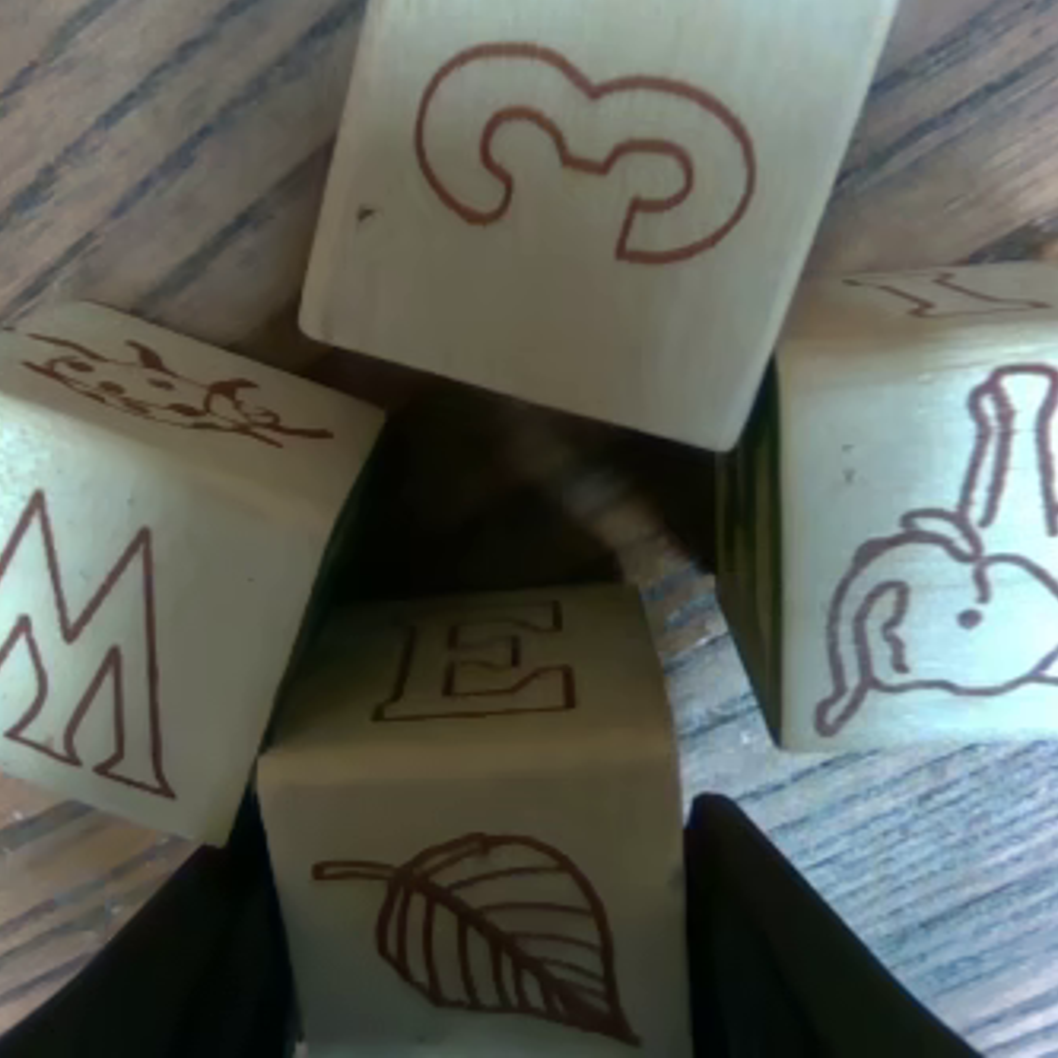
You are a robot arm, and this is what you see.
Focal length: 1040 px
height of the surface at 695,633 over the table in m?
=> Its height is 0.00 m.
